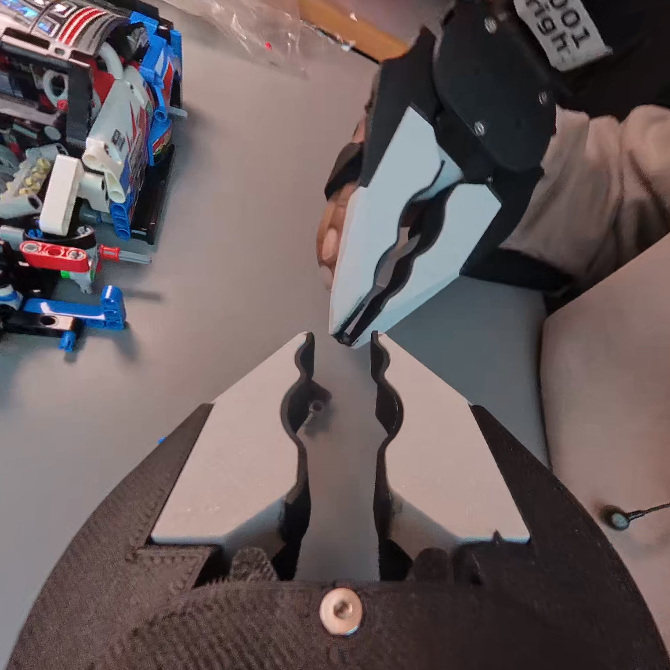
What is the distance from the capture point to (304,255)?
261 mm

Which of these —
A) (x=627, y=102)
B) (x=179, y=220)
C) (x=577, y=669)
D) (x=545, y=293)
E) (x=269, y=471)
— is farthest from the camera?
(x=627, y=102)

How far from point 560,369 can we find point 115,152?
0.305 m

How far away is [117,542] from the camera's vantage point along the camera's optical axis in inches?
2.35

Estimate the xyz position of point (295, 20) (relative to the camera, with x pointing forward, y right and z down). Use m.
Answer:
(0.450, -0.045, -0.360)

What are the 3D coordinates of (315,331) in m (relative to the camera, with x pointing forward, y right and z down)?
(0.222, -0.012, -0.001)

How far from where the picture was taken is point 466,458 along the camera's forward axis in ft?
0.250

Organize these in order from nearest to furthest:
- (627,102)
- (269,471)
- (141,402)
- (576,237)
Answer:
(269,471) < (141,402) < (576,237) < (627,102)

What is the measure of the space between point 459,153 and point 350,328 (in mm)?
100

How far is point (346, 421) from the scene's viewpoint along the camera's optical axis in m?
0.192

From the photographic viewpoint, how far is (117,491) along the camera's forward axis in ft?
0.231

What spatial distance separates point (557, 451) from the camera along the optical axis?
0.724 ft

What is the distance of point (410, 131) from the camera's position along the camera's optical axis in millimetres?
162

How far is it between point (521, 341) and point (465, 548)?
268mm

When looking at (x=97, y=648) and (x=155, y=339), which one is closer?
(x=97, y=648)

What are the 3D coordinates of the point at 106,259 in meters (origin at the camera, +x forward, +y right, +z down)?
(0.201, -0.123, -0.040)

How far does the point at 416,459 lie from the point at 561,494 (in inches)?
1.15

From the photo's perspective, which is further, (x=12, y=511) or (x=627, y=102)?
(x=627, y=102)

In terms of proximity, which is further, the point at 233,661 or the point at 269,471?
the point at 269,471

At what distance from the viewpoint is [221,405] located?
0.308ft

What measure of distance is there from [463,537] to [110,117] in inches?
9.62

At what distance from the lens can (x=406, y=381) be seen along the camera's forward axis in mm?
102

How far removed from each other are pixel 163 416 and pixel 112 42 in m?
0.211
